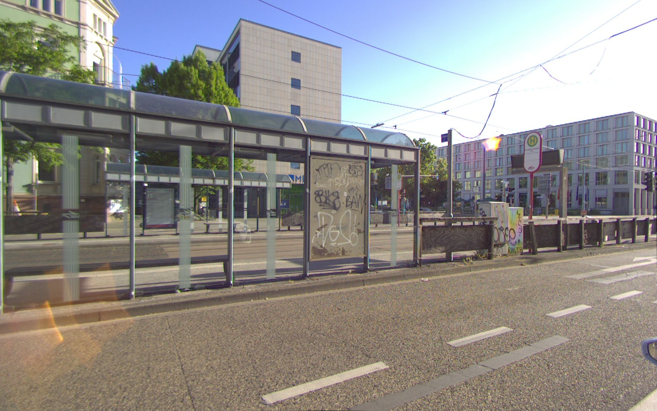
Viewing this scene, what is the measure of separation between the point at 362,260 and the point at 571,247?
7801mm

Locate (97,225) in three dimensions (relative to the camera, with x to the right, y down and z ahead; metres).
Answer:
(-9.70, 0.70, 13.96)

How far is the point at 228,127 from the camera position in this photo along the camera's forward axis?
17.7 ft

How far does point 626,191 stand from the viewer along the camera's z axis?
78.1 metres

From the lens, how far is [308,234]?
617 centimetres

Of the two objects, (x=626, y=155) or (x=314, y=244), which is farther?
(x=626, y=155)

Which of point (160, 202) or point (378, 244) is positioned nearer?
point (378, 244)

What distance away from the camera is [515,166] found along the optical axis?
12.5 m

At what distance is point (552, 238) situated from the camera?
10.8 meters

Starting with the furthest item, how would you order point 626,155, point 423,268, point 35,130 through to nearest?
point 626,155, point 423,268, point 35,130

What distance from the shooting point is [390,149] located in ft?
23.4

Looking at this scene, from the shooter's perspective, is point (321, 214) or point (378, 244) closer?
point (321, 214)

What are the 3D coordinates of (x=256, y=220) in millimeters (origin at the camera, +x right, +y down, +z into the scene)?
(-3947, 647, 17813)

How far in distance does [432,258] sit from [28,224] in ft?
48.0

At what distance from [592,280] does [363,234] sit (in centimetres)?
457

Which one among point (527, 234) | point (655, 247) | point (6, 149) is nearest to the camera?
point (527, 234)

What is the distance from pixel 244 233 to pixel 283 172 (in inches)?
1103

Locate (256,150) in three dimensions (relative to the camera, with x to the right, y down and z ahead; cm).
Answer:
(-160, -119, 725)

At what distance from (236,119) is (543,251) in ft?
29.8

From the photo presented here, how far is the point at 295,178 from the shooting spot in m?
43.6

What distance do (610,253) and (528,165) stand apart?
11.9 feet

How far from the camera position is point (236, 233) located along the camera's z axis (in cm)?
1489

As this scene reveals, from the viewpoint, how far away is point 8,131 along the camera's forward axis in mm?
5230
